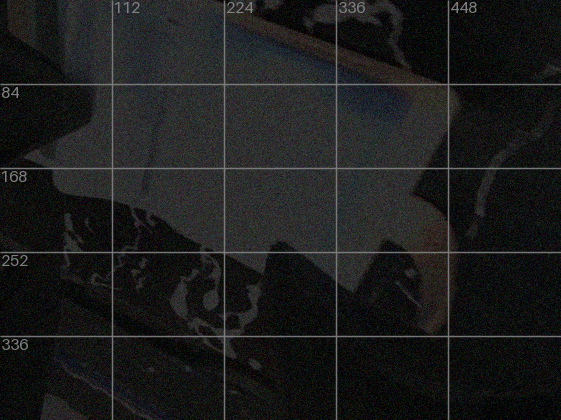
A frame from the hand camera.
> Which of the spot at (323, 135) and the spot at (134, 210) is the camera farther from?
The spot at (134, 210).
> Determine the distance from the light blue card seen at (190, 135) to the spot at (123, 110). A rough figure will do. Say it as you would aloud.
Three centimetres.
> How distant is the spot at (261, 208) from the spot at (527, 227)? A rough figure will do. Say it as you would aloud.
Nine centimetres.
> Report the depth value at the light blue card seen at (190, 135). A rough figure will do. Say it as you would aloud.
Twenty-two centimetres.
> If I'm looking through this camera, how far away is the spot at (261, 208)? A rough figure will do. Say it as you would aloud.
Twenty-three centimetres.
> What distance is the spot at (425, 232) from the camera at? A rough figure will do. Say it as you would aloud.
Twenty-one centimetres.
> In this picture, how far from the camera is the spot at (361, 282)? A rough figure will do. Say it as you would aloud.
Twenty-four centimetres.
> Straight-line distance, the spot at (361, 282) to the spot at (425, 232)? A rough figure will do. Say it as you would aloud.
Four centimetres.
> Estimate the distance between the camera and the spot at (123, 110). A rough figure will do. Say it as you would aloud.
Twenty-two centimetres.
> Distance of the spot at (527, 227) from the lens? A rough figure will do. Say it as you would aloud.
Twenty centimetres.
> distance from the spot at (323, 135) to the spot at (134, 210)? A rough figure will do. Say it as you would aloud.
Ten centimetres.
